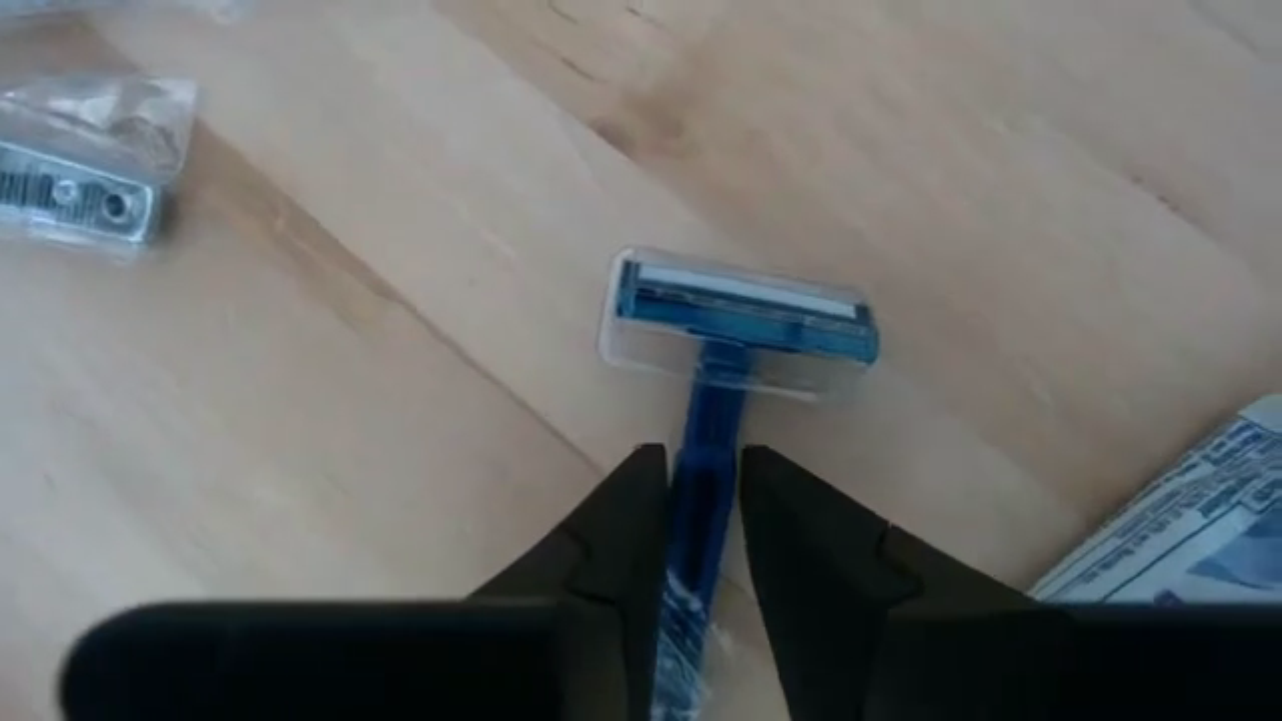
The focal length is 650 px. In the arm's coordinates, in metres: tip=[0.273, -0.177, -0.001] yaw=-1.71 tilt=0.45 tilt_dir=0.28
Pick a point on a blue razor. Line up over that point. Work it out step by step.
Blue razor: at (782, 331)
Going straight down, the gripper lands at: (706, 479)
Offset right in the picture ≈ 0.013 m
Offset up in the picture ≈ 0.023 m
Picture right, in the arm's axes = (cos(yaw), sin(yaw)) = (cos(-1.71), sin(-1.71)) = (-0.139, -0.990)
Picture up, in the arm's axes = (-sin(yaw), cos(yaw)) = (0.990, -0.139)
Move = offset right · picture right + offset up · picture up = 0.013 · (-0.139, -0.990) + 0.023 · (0.990, -0.139) = (0.021, -0.016) m
Goal = tip + move = (0.273, -0.177) + (0.021, -0.016) = (0.294, -0.193) m
Distance to move = √(0.021² + (-0.016)²) = 0.026 m
Lined up before moving (within 0.02 m)? 0.026 ≥ 0.02, so no
